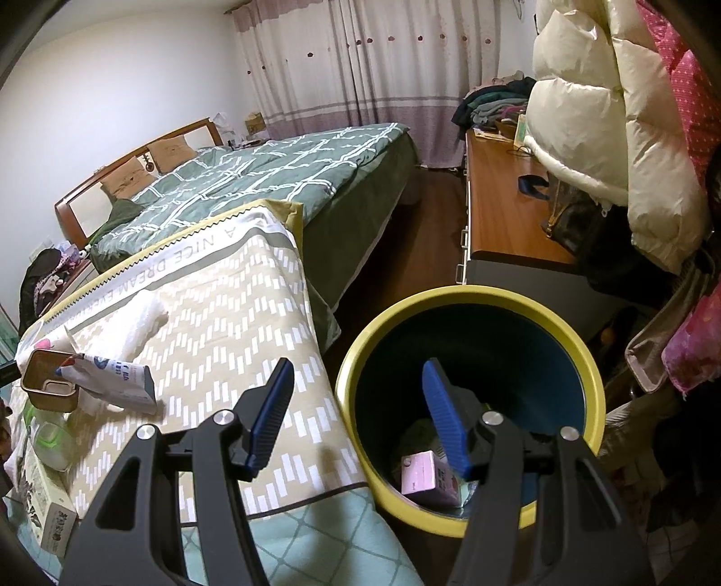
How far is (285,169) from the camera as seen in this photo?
1.223 m

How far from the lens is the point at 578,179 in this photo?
0.228 meters

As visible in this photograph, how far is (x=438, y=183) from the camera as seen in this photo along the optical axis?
2.364m

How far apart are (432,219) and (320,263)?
1.282m

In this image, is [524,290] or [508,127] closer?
[524,290]

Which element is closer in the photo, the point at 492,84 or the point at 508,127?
the point at 508,127

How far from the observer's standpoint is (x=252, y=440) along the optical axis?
2.70 inches

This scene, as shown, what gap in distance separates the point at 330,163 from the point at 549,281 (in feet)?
3.243

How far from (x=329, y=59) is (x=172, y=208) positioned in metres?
2.354

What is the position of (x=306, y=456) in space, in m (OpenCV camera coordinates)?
(-0.028, 0.088, 0.131)

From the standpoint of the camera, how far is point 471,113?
64.50 inches

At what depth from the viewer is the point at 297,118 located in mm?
2698

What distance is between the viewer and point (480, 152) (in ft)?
3.659

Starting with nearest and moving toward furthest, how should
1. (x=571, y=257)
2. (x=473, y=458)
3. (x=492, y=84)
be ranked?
(x=473, y=458)
(x=571, y=257)
(x=492, y=84)

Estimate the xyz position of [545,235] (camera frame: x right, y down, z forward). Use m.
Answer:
(0.455, -0.145, 0.542)

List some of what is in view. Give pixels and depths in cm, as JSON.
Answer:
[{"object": "pink box", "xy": [419, 471], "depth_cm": 25.5}]

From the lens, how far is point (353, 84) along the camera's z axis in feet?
7.490

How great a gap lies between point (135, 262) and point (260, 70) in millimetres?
3447
